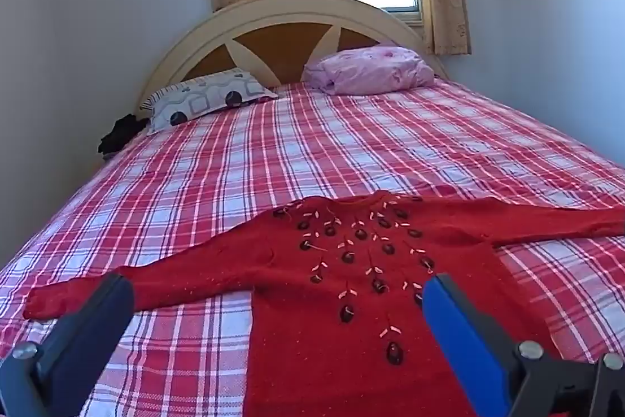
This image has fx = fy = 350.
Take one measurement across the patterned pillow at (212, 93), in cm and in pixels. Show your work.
Actual size: about 52.3 cm
Opposite edges: (150, 112), (257, 81)
Apparent size = sqrt((257 - 150)^2 + (112 - 81)^2) = 111 px
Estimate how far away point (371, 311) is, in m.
0.40
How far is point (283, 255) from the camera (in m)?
0.53
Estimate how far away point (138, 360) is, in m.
0.37
